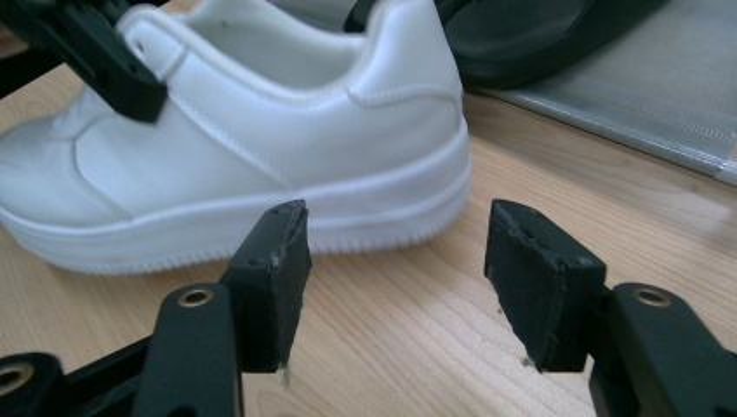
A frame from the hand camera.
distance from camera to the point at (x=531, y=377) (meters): 0.164
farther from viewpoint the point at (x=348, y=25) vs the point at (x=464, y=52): point at (x=348, y=25)
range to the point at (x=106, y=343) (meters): 0.214
